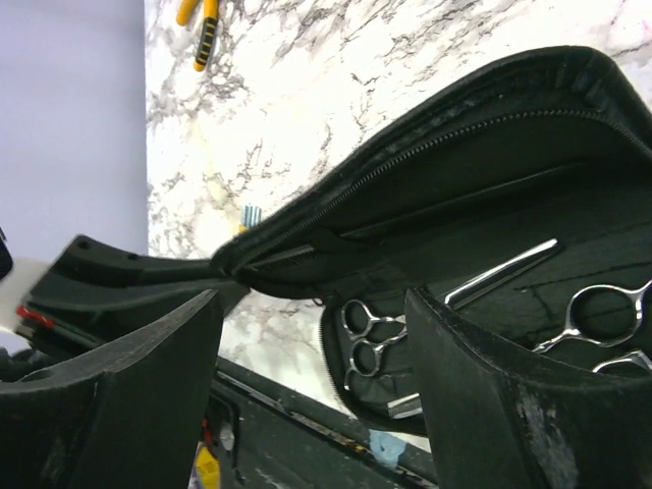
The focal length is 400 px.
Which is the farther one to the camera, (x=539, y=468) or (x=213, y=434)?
(x=213, y=434)

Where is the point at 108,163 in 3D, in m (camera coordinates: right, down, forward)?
(-0.387, -0.146, 0.697)

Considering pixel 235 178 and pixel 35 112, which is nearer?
pixel 235 178

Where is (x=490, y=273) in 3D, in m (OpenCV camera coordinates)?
(0.080, 0.013, 0.198)

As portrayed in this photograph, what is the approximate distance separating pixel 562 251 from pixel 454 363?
11.7 centimetres

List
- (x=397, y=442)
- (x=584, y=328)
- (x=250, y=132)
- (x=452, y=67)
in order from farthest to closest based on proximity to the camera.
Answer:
(x=250, y=132), (x=397, y=442), (x=452, y=67), (x=584, y=328)

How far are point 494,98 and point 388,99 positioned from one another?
0.448 feet

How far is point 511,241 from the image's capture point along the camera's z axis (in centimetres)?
18.9

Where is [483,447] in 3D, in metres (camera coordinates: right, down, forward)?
(0.027, 0.035, 0.070)

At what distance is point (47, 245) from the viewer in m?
0.641

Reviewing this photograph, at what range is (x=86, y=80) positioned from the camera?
680mm

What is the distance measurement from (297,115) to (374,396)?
227 millimetres

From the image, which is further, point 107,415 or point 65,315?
point 65,315

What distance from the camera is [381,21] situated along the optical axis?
259 millimetres

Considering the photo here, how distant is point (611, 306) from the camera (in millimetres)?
158

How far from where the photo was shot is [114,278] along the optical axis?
261 millimetres

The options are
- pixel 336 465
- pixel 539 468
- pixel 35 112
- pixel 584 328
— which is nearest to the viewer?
pixel 539 468

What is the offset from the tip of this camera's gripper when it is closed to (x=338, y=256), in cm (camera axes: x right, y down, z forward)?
(1.2, -1.4, 8.4)

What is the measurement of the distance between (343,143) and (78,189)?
0.576 m

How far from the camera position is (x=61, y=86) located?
65.8 centimetres

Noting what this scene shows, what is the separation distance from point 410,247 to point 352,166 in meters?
0.091

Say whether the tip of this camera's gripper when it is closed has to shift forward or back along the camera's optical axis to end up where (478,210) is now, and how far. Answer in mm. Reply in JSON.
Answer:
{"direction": "forward", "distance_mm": 45}

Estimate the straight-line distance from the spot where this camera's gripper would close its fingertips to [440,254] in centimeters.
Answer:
9.7

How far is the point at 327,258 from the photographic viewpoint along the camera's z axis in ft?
0.760

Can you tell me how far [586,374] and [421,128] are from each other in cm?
9.5

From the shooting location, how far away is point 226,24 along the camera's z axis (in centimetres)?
43.6

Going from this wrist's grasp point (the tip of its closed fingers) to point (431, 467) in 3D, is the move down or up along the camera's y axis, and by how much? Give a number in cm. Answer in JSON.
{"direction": "down", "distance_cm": 3.9}
